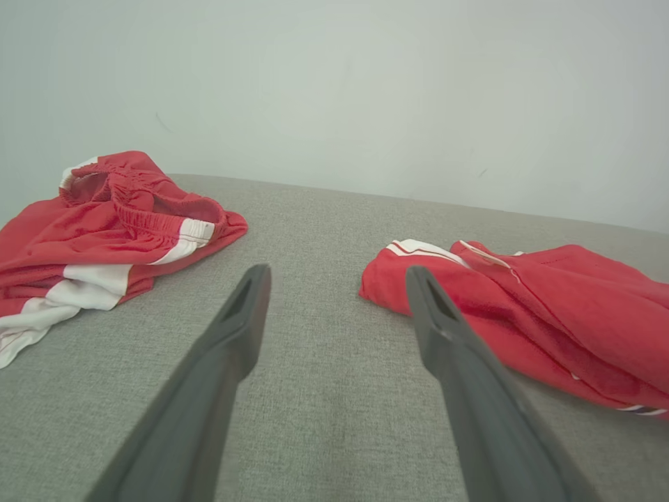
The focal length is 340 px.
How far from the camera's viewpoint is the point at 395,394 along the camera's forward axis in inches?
7.91

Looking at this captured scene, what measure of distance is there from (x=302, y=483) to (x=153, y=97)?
0.654 meters

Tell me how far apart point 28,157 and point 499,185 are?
934mm

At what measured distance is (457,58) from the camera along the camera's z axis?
54.7 centimetres

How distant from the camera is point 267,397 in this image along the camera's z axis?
7.56 inches

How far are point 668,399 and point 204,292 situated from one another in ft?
0.986

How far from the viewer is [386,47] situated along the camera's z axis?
0.543 metres

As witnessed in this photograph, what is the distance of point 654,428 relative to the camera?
0.651 ft

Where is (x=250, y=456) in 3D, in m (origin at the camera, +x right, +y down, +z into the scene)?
(-0.043, 0.107, 0.166)

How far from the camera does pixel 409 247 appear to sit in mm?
270

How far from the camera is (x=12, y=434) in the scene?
0.159 m

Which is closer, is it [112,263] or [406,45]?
[112,263]

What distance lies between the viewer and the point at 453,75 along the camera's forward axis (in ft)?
1.833

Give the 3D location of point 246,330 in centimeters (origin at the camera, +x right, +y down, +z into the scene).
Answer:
(-2.2, 2.0, 8.2)

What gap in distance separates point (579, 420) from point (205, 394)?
9.14 inches

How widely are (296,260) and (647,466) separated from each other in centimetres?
27.1

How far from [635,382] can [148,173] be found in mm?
424

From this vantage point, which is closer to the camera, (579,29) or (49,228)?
(49,228)

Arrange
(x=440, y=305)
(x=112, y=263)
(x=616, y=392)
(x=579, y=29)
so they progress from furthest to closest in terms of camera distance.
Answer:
(x=579, y=29) → (x=112, y=263) → (x=616, y=392) → (x=440, y=305)

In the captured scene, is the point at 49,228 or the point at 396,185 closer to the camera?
the point at 49,228

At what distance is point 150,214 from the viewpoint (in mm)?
260

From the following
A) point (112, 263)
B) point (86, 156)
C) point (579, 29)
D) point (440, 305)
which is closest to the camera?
point (440, 305)

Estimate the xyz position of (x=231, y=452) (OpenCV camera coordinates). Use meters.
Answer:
(-0.054, 0.105, 0.166)
